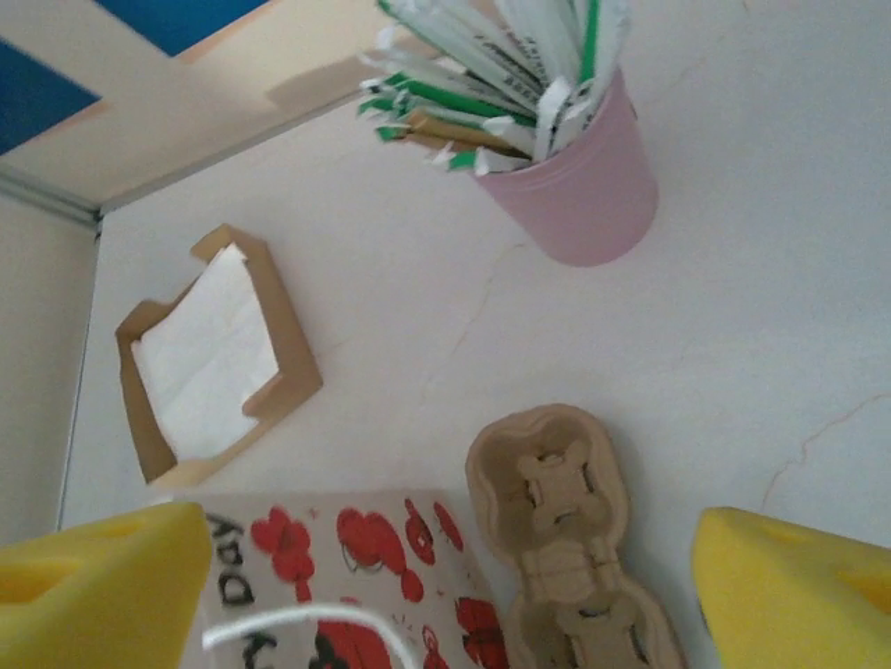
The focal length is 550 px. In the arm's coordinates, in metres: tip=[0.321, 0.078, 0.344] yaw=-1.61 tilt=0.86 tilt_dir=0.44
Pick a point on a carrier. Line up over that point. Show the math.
Carrier: pixel (557, 516)
Spot straight below the gripper: (671, 498)
Error right in the picture ~ -0.078 m
Error up in the picture ~ -0.013 m
Picture right, in the arm's axes = (cos(yaw), sin(yaw)) = (cos(-1.61), sin(-1.61)) = (-0.039, -0.999)
Picture up, in the arm's axes = (-sin(yaw), cos(yaw)) = (0.999, -0.039)
Move = error right * picture right + error up * picture up = -0.078 * (-0.039, -0.999) + (-0.013) * (0.999, -0.039) = (-0.010, 0.078) m
New position = tip + move = (0.321, 0.078) + (-0.010, 0.078) = (0.311, 0.156) m
Length of the move = sqrt((-0.010)**2 + 0.078**2) = 0.079 m
Lined up to begin with (within 0.02 m)? 0.079 >= 0.02, so no
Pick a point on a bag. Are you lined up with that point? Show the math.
Bag: pixel (348, 572)
Spot straight below the gripper: (671, 498)
Error right in the picture ~ -0.150 m
Error up in the picture ~ -0.039 m
Picture right, in the arm's axes = (cos(yaw), sin(yaw)) = (cos(-1.61), sin(-1.61)) = (-0.039, -0.999)
Picture up, in the arm's axes = (-sin(yaw), cos(yaw)) = (0.999, -0.039)
Move = error right * picture right + error up * picture up = -0.150 * (-0.039, -0.999) + (-0.039) * (0.999, -0.039) = (-0.033, 0.151) m
New position = tip + move = (0.321, 0.078) + (-0.033, 0.151) = (0.288, 0.229) m
Length of the move = sqrt((-0.033)**2 + 0.151**2) = 0.155 m
Lined up (within 0.02 m)? 0.155 >= 0.02, so no
